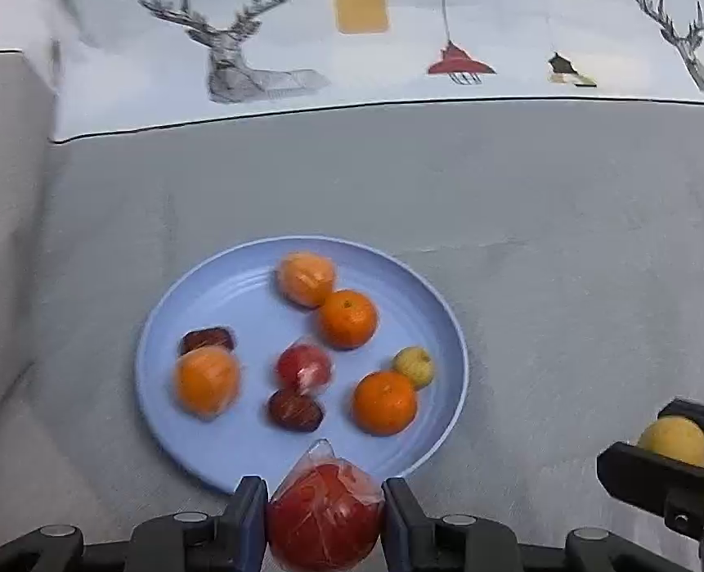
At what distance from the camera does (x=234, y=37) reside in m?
0.61

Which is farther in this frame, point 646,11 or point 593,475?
point 646,11

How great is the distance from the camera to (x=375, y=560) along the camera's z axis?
292 millimetres

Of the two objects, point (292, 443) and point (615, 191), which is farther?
point (615, 191)

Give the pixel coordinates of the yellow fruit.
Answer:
(675, 440)

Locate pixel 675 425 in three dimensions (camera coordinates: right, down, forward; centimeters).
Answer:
(10.5, 4.3, 17.4)

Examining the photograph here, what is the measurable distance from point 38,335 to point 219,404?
0.15 meters

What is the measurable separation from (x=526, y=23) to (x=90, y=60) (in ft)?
1.64

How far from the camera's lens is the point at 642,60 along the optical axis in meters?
0.69

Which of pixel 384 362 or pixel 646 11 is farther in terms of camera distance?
pixel 646 11

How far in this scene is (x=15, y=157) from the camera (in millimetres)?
366

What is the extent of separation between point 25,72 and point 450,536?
18.84 inches

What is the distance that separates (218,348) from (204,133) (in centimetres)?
27.2

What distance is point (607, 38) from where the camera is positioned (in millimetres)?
689

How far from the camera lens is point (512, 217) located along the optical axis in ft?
1.59

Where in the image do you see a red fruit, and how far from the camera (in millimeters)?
(322,520), 126 millimeters

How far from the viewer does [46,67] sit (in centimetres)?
46.3

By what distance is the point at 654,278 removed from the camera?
1.461 ft

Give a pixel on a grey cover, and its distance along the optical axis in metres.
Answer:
(589, 256), 0.458 metres

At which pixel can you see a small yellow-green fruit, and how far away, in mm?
(414, 367), 353 mm

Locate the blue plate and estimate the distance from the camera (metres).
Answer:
(173, 330), 0.370 metres

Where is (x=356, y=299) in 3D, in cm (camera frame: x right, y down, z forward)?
(0.2, 0.8, 37.6)
